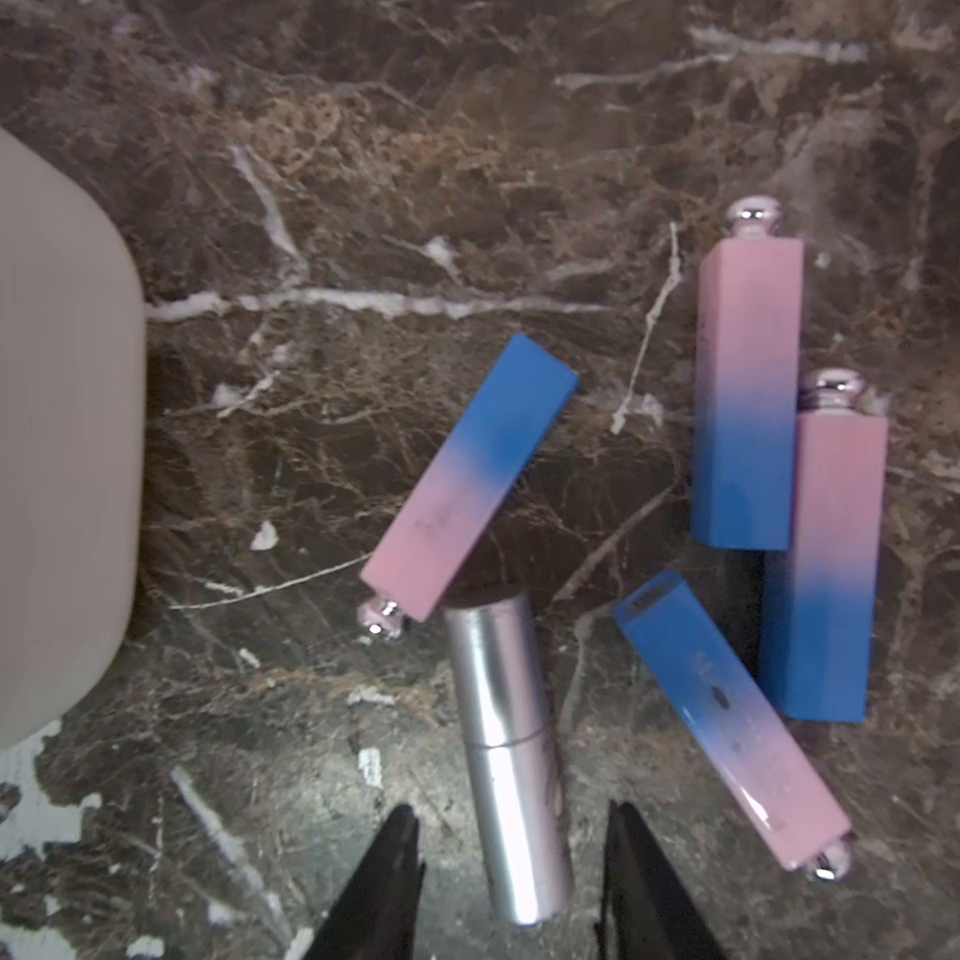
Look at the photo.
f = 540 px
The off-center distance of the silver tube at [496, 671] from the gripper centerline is 0.4 cm left.
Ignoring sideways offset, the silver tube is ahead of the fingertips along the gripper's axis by 3.6 cm.
